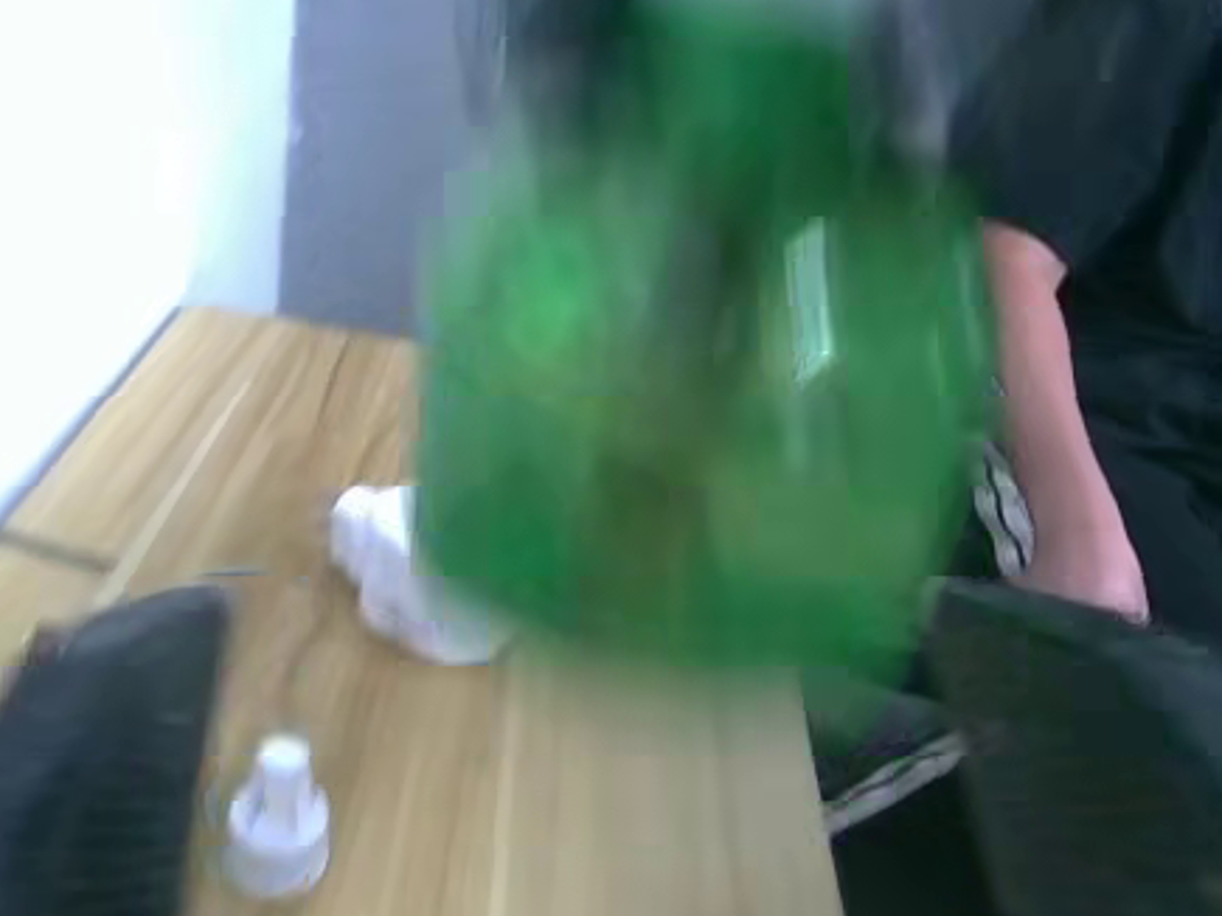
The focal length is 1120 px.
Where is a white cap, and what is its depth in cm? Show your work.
Pixel: (271, 813)
Edges: (226, 816), (330, 816)
Span in pixels = 330 − 226 = 104 px
Real span ≈ 2.7 cm
Depth = focal length × real span ÷ span in pixels = 1120 × 2.7 ÷ 104 = 29.1 cm
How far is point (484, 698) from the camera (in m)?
0.36
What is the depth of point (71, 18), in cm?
38.4
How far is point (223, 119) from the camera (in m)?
0.58
